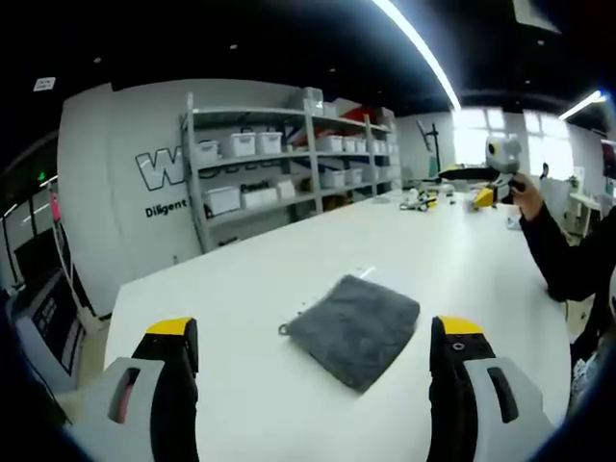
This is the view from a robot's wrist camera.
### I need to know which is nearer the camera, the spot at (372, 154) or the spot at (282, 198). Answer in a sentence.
For the spot at (372, 154) versus the spot at (282, 198), closer to the camera is the spot at (282, 198).

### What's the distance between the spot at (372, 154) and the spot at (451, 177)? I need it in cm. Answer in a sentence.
A string stretched from the spot at (372, 154) to the spot at (451, 177) would measure 341 centimetres.

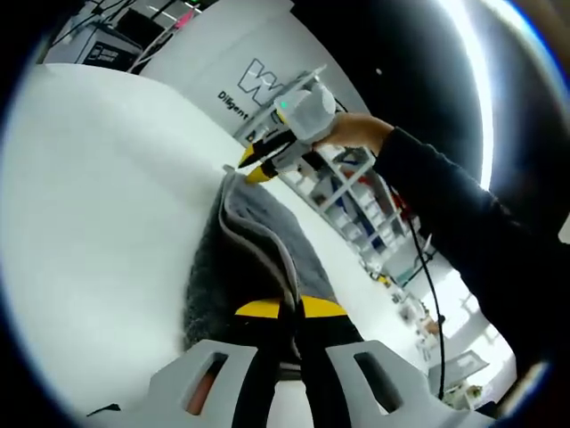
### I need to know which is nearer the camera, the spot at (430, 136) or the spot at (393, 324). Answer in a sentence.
For the spot at (430, 136) versus the spot at (393, 324), closer to the camera is the spot at (393, 324).

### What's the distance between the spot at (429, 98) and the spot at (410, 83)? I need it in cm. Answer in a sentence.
A string stretched from the spot at (429, 98) to the spot at (410, 83) would measure 33 centimetres.

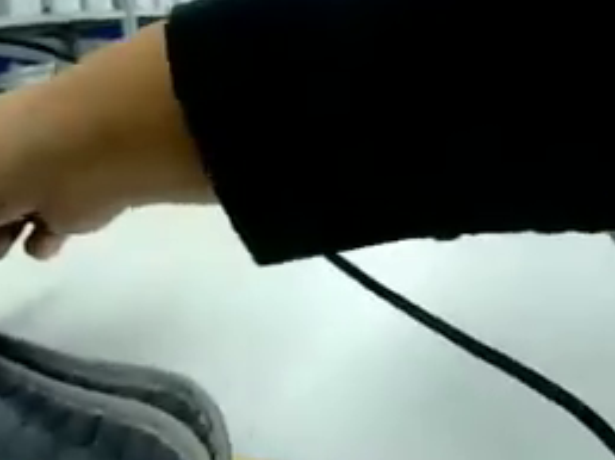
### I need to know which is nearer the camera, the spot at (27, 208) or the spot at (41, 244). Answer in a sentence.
For the spot at (27, 208) versus the spot at (41, 244), closer to the camera is the spot at (27, 208).

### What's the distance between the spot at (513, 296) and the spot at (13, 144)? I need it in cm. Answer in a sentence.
A string stretched from the spot at (513, 296) to the spot at (13, 144) would measure 27 centimetres.

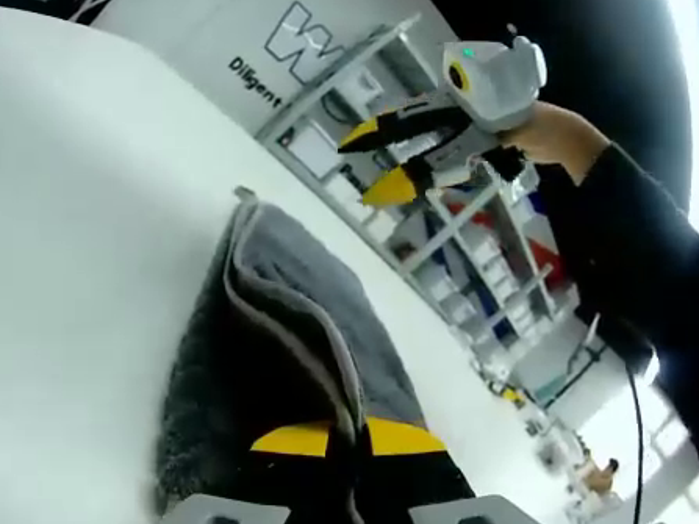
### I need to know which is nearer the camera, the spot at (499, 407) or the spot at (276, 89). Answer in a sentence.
For the spot at (499, 407) versus the spot at (276, 89), closer to the camera is the spot at (499, 407).

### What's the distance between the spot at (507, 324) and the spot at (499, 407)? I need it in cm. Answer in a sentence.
A string stretched from the spot at (507, 324) to the spot at (499, 407) would measure 365 centimetres.

